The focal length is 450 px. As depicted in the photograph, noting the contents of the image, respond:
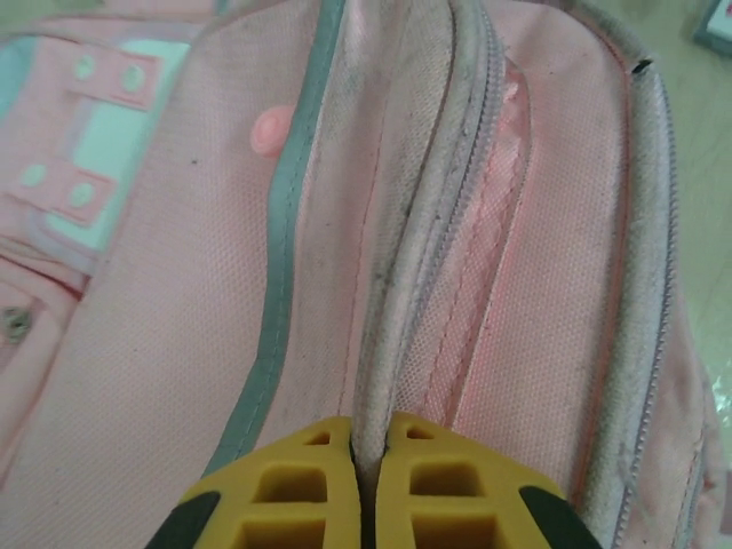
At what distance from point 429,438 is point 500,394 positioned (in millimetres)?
24

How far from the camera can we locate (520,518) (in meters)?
0.055

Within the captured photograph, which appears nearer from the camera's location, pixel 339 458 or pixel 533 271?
pixel 339 458

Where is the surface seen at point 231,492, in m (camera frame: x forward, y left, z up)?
(0.063, 0.018, -0.031)

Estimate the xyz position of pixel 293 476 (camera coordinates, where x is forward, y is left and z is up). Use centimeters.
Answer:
(7.1, 1.1, -3.2)

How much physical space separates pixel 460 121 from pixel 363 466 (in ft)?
0.208

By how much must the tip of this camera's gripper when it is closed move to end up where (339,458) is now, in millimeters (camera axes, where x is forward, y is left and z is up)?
(-21, 6, 5)

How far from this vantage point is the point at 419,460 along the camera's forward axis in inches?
2.79

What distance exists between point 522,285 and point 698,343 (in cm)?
21.8

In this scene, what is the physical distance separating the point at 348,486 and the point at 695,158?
0.324 meters

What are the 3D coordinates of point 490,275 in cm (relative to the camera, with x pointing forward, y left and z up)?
(10.1, -2.9, 0.0)

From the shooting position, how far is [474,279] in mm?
100

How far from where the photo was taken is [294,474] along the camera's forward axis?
0.071m

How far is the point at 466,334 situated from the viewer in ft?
0.319

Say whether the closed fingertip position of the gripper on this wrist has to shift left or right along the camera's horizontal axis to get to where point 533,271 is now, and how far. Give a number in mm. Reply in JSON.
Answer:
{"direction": "right", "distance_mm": 37}

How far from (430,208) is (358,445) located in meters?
0.043

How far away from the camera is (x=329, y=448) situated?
0.245 ft

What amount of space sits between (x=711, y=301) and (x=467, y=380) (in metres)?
0.242

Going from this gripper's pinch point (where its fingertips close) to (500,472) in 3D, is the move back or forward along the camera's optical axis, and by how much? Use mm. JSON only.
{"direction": "back", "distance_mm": 27}

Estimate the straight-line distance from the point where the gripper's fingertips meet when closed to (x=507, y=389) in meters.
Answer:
0.030

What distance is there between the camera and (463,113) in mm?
85

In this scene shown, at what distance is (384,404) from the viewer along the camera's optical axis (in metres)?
0.076

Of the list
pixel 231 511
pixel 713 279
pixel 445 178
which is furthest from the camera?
pixel 713 279

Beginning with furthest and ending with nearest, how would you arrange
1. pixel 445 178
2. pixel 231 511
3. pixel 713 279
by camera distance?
pixel 713 279 > pixel 445 178 > pixel 231 511

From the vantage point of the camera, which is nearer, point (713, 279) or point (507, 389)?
point (507, 389)

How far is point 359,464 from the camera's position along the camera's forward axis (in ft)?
0.230
